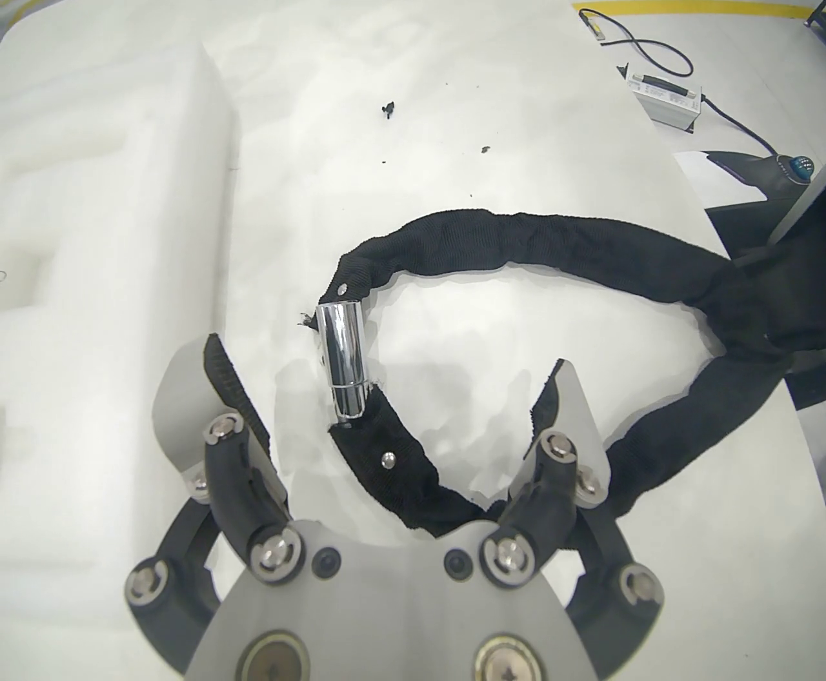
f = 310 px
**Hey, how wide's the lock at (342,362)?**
~1.8cm

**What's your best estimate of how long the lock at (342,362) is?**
~4.9cm

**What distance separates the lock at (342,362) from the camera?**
~12.6cm

